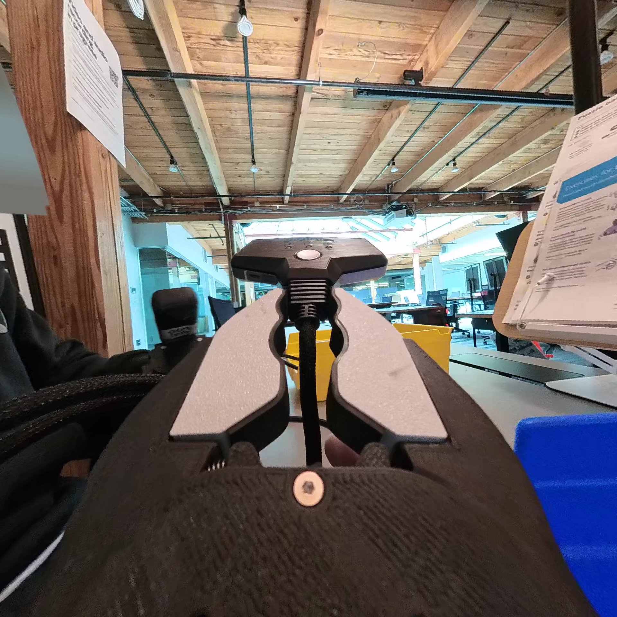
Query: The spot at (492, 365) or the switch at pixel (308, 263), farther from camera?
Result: The spot at (492, 365)
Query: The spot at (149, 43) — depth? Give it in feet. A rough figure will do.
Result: 8ft
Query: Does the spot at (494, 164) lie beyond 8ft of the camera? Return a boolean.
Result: True
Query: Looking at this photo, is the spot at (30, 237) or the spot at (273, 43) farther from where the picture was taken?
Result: The spot at (273, 43)
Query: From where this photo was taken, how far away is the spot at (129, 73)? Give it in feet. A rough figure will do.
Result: 7ft
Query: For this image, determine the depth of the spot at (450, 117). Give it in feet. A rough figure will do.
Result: 12ft
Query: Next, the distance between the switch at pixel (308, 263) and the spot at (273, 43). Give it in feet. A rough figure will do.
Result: 11ft
